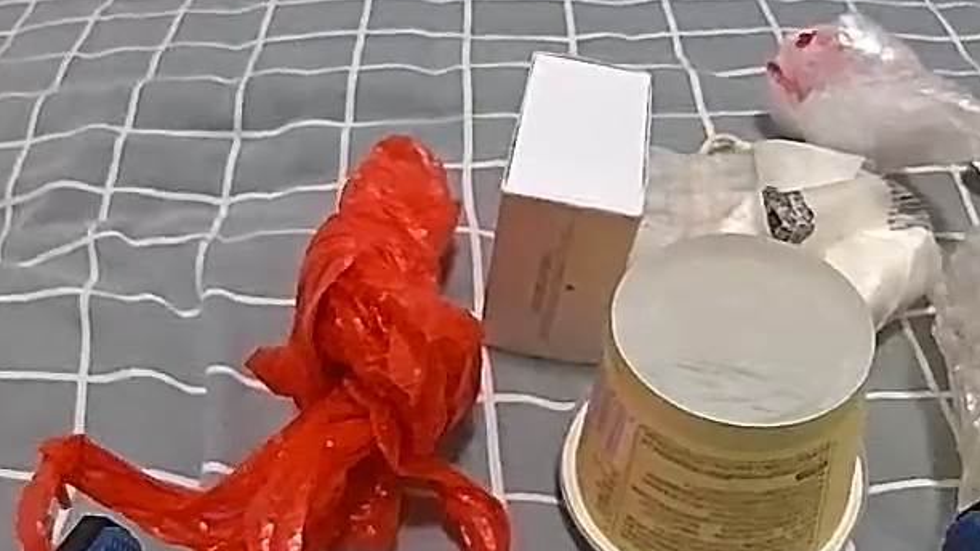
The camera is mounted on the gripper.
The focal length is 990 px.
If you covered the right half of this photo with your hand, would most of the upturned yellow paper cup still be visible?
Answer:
no
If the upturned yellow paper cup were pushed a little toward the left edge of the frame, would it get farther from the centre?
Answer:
no
